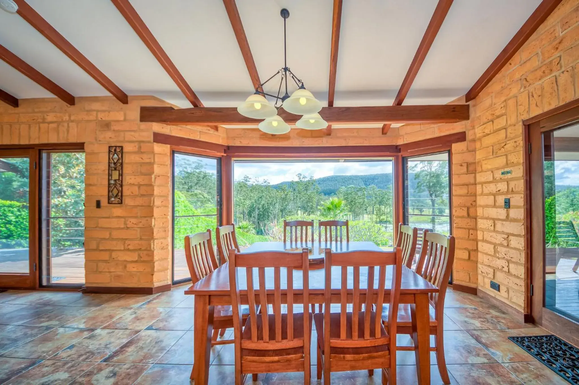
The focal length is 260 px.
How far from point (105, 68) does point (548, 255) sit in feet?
17.3

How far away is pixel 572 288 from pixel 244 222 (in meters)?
4.23

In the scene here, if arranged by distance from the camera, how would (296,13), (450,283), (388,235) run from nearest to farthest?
(296,13) < (450,283) < (388,235)

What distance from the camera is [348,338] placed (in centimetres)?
152

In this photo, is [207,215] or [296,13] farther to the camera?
[207,215]

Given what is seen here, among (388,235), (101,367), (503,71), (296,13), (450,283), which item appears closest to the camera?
(101,367)

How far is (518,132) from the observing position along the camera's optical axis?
9.02ft

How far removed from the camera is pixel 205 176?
432 centimetres

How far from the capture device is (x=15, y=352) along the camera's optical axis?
2244 millimetres

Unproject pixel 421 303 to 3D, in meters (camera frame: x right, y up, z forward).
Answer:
(0.84, -0.71, 1.64)

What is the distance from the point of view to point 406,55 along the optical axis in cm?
288

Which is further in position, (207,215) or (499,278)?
(207,215)

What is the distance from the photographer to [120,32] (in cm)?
267

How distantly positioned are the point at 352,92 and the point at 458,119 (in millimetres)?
1504

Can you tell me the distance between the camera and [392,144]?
178 inches

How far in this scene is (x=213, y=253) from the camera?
2393mm

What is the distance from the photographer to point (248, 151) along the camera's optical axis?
4590mm

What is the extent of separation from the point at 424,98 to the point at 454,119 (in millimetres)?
492

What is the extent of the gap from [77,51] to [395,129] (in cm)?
458

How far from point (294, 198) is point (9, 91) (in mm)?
4509

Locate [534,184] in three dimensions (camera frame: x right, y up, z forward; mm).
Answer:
(2492, 79, 2615)

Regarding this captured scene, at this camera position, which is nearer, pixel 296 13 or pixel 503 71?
pixel 296 13

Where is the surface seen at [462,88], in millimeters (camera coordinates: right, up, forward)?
(2287, 1371, 3404)
